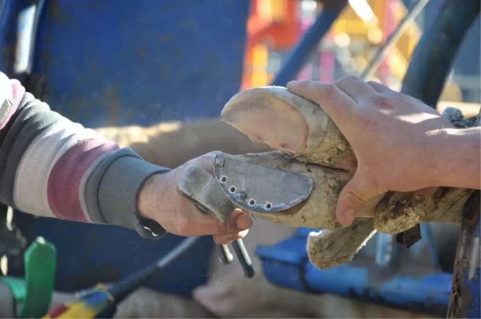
depth to the shirt cuff: 1168 mm
pixel (37, 35) depth: 1716 mm
depth of pixel (195, 203): 1094 mm
Euclidean distance pixel (195, 203) to the shirt cuff near (127, 194): 112 mm
true distance pixel (131, 194) to pixel (142, 244): 549 mm
